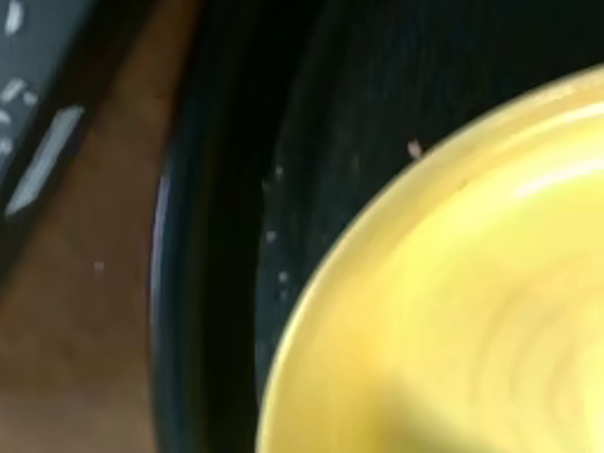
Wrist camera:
Compute the depth of the spot at pixel <579, 8> in camera coordinates. Tell me briefly.
Its depth is about 13.9 centimeters.

Compare the depth of the spot at pixel <506, 357> and the spot at pixel <5, 416>. Which is farther? Tell me briefly.
I think the spot at pixel <5, 416>.

distance from camera to the spot at pixel <208, 437>? Tell me briefly.
Estimated at 14.9 centimeters.

what depth is the spot at pixel <201, 189> at
Tell me briefly.
14.0 centimeters from the camera.

Quick one: depth of the spot at pixel <305, 147>? Tell me briefly.
15.1 centimeters.

How far away does the spot at pixel <588, 289> sit from the point where this was shot? Tell me briefly.
About 14.3 centimeters.

Find the real distance, not the image one, between the spot at pixel <506, 357> and the spot at pixel <5, 416>. Tell me briefly.
It comes to 11.6 centimeters.

